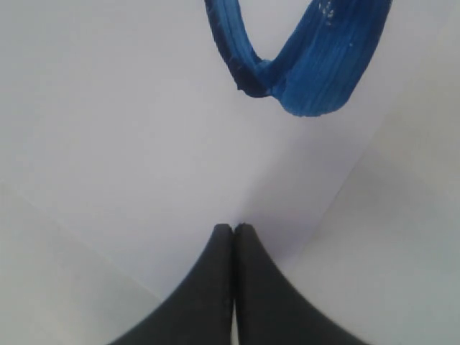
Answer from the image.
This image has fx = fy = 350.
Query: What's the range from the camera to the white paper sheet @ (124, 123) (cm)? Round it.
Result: 14 cm
